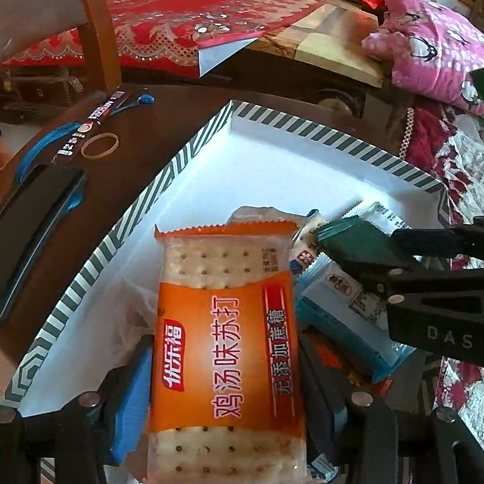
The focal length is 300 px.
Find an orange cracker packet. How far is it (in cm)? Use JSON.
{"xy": [227, 405], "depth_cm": 9.3}
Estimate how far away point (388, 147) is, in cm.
29.7
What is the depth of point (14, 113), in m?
0.897
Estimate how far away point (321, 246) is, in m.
0.187
